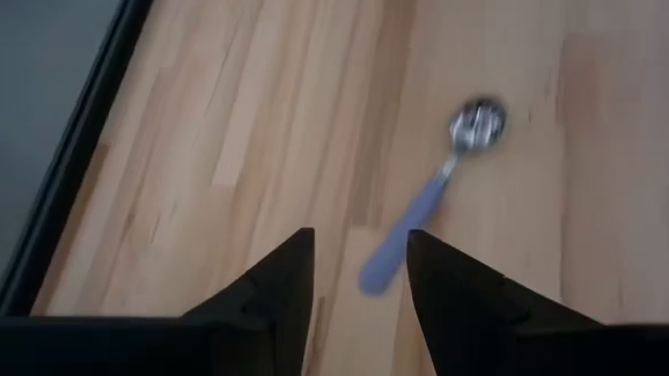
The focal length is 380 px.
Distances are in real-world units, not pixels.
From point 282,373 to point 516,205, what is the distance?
8.71 inches

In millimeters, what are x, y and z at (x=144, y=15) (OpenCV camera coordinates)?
(-197, -179, 383)

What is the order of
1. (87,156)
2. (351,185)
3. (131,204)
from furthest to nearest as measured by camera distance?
(87,156), (131,204), (351,185)

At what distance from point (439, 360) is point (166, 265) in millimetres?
258

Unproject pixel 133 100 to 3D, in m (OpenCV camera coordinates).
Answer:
(-0.191, -0.084, 0.354)

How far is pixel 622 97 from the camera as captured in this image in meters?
0.251

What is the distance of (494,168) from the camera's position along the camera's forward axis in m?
0.256

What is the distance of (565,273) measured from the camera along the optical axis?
22.7cm

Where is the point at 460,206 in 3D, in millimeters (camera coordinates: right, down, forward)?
(85, 12, 253)

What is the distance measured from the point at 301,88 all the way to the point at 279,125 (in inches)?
1.46

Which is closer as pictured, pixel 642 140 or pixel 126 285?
pixel 642 140

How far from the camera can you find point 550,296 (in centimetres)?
22.5

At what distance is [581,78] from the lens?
0.857ft

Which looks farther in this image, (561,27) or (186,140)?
(186,140)

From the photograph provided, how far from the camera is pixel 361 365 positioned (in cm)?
23.7

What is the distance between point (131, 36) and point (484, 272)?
0.415 meters

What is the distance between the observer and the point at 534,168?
0.250 meters

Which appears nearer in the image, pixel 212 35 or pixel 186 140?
pixel 186 140

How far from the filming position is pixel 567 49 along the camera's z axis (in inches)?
10.65

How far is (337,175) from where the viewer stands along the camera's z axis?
281 mm

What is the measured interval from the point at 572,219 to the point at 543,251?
0.092ft

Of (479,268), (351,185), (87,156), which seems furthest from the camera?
(87,156)

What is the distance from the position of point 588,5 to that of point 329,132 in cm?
21.7
